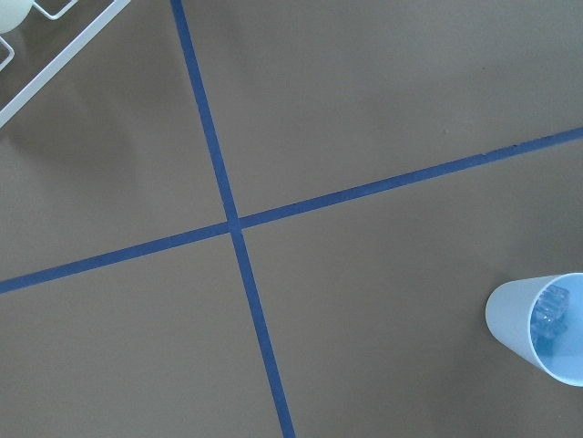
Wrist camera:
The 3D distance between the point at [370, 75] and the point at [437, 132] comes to 8.0 cm.
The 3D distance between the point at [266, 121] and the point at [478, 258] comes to 22.5 cm.
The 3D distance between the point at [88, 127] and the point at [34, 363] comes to 20.9 cm.
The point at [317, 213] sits 37.6 cm from the camera.
